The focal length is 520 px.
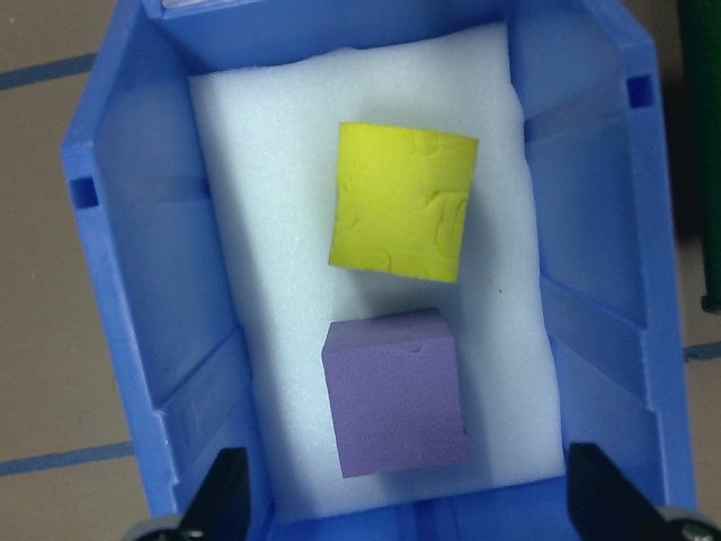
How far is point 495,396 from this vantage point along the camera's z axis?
0.978ft

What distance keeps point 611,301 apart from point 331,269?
144 millimetres

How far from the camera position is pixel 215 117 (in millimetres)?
279

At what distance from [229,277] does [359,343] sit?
0.09m

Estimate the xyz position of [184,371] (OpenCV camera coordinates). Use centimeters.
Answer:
(-7.7, 4.3, 22.3)

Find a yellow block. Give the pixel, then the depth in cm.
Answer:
(402,202), 22.3 cm

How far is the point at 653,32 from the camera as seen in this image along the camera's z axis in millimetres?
289

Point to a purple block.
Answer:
(395, 392)

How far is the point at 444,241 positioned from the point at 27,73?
10.48 inches

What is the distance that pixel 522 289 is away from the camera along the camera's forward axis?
0.950 feet

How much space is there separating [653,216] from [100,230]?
0.19 m

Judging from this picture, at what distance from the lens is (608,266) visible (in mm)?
206

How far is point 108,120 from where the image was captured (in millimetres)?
192

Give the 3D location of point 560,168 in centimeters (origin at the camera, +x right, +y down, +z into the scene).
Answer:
(8.9, -4.7, 23.8)

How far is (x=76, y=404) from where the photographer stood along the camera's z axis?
1.106 feet

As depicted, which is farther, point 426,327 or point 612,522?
point 426,327

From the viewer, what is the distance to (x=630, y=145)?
0.17 m

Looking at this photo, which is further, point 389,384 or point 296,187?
point 296,187

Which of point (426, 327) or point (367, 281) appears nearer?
point (426, 327)
